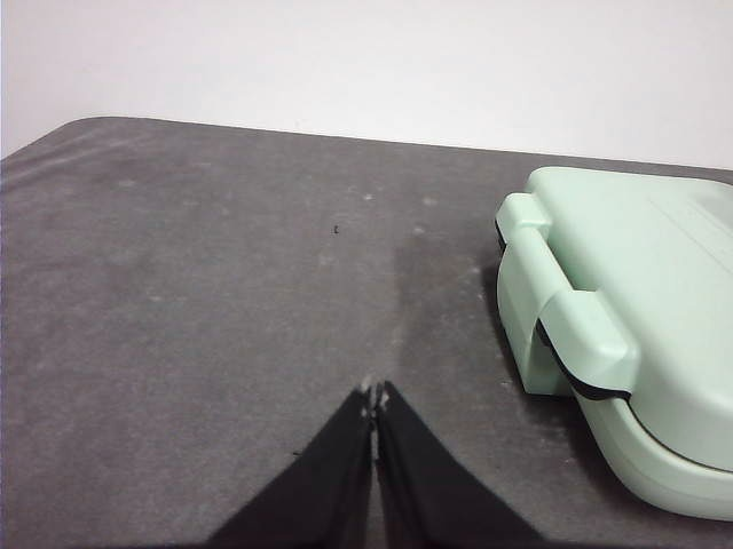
depth from camera for the spot at pixel (679, 315)
Answer in a sentence.
Answer:
Along the camera's viewing axis, the spot at pixel (679, 315) is 23 cm out.
which of the spot at pixel (400, 286) and the spot at pixel (194, 149) does the camera see from farther away
Answer in a sentence.
Answer:
Of the spot at pixel (400, 286) and the spot at pixel (194, 149), the one farther from the camera is the spot at pixel (194, 149).
How far from the camera would you say the spot at pixel (131, 300) is? Answer in a sentence.
Answer:
The z-distance from the camera to the spot at pixel (131, 300) is 35 cm.
Roughly how much farther back than the spot at pixel (387, 304) is the spot at pixel (215, 125)? Answer in a sentence.
Answer:
The range offset of the spot at pixel (215, 125) beyond the spot at pixel (387, 304) is 32 cm.
Depth reading at the spot at pixel (140, 109)? Answer in a sentence.
Answer:
From the look of it, the spot at pixel (140, 109) is 68 cm from the camera.
Distance, the spot at pixel (131, 300) to the spot at pixel (194, 149)? Answer in a sentence.
Answer:
Measured in 3D, the distance from the spot at pixel (131, 300) to the spot at pixel (194, 149) is 32 cm.
Using depth, how far is the spot at pixel (400, 286) from the spot at pixel (140, 109)? Answer in a sentence.
Answer:
The direct distance between the spot at pixel (400, 286) and the spot at pixel (140, 109) works out to 48 cm.
